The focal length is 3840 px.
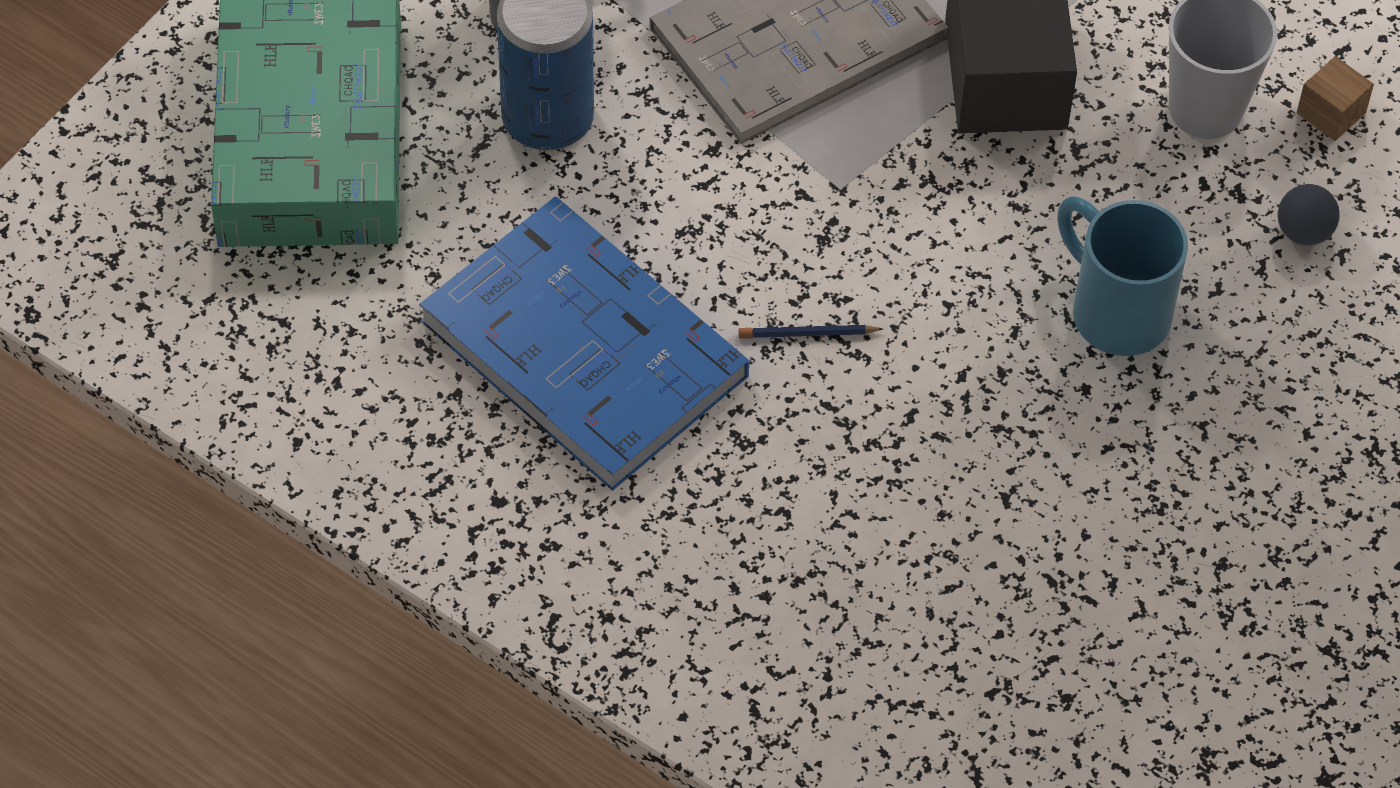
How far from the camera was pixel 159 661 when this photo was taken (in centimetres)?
350.1

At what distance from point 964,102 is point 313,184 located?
460 mm

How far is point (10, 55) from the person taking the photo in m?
3.863

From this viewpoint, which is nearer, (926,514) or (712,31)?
(926,514)

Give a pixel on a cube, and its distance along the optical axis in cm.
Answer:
(1335, 98), 271.1 cm

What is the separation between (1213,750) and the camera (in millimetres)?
2476

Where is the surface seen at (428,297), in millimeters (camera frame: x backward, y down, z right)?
(-2626, -66, -186)

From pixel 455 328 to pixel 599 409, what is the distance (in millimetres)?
118

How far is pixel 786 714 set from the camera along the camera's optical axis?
248.5 centimetres

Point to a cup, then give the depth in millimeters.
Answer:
(1216, 62), 2743 millimeters

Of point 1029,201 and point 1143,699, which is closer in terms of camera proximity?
point 1143,699

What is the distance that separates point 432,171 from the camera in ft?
8.887

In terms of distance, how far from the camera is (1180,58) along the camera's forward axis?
8.737ft

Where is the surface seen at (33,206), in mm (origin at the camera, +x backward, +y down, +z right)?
(-2687, -131, -467)

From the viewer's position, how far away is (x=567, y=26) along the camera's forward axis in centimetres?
262.6

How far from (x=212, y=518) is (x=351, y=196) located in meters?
1.006

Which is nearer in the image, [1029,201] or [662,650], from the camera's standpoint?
[662,650]

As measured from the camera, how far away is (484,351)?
2604mm

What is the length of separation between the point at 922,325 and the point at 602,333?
0.222 metres
